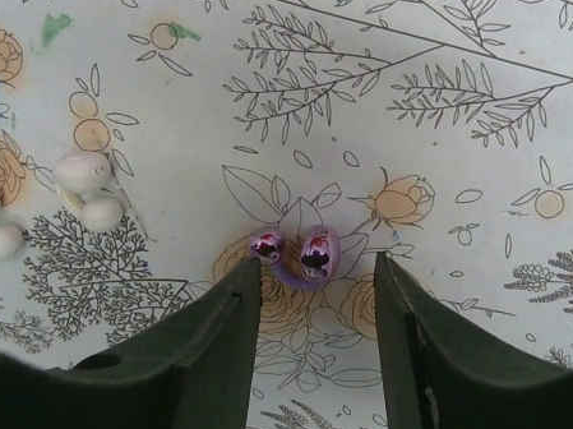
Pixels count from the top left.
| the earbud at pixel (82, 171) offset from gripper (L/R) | left by 7.4 centimeters |
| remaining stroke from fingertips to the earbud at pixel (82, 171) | 2.7 centimeters |
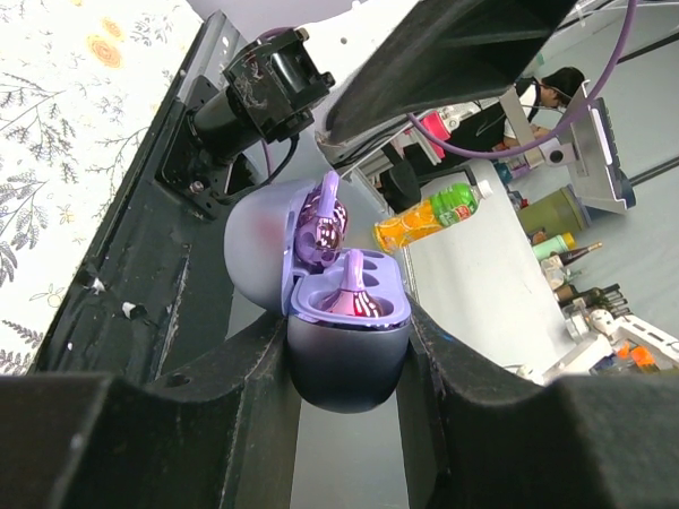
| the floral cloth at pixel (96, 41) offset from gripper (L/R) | left by 23.6 centimeters |
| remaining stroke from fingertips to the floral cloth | 31.8 centimeters |
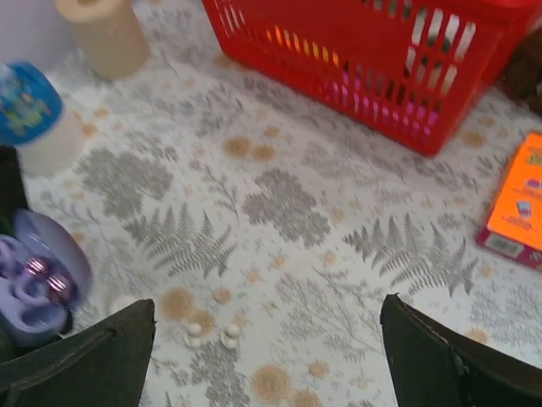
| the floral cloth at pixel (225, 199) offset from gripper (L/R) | left by 6.2 centimeters |
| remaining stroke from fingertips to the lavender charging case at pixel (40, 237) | 6.2 centimeters |
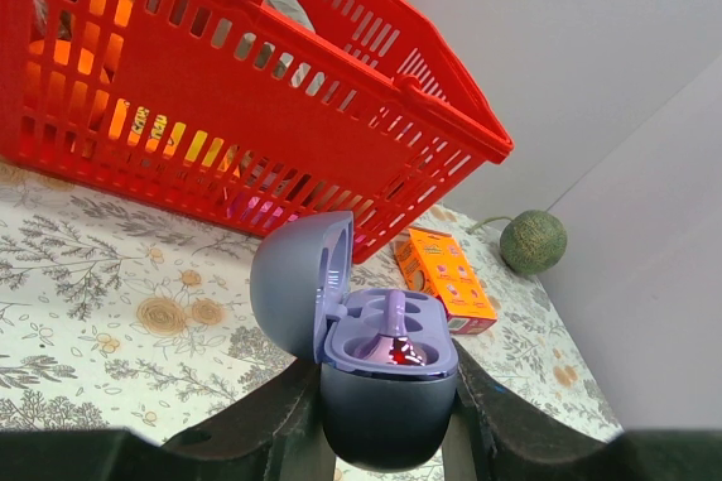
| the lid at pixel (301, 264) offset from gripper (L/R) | left by 1.5 centimeters |
